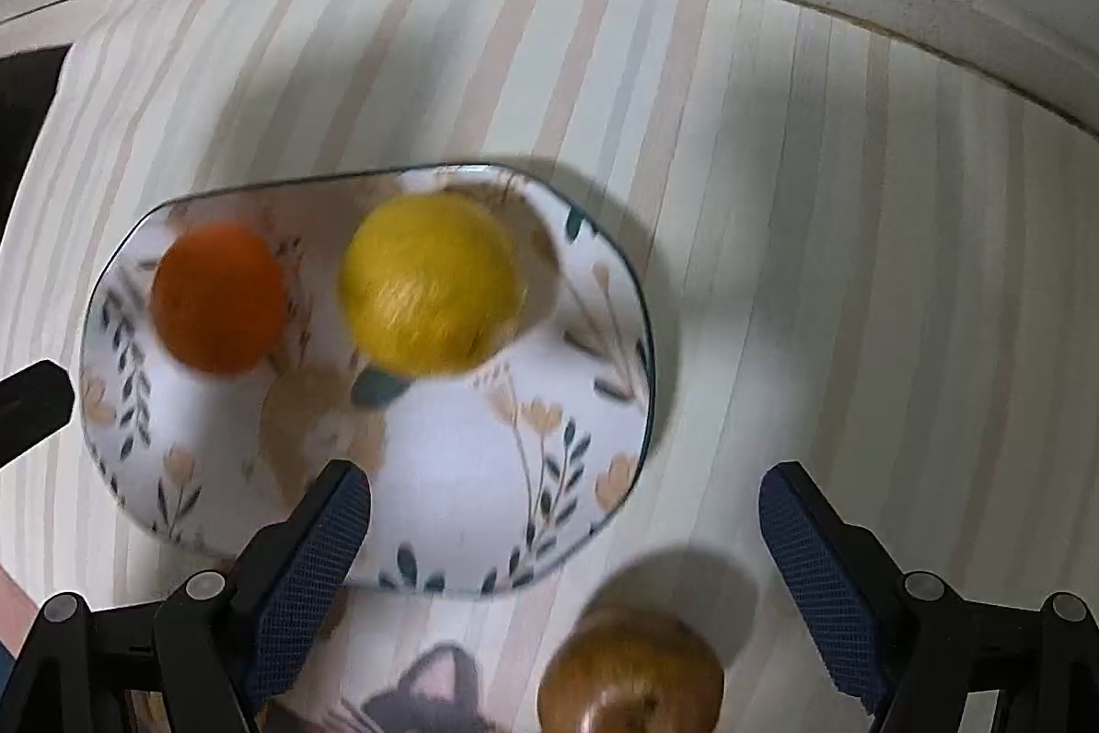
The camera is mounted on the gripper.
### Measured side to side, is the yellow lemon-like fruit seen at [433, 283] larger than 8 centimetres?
No

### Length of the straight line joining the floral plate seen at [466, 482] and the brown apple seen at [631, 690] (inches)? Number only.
3.9

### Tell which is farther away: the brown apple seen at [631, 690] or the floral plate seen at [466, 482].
floral plate

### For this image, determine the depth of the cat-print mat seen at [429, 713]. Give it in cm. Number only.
20.2

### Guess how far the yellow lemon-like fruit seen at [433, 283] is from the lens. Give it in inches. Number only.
6.3

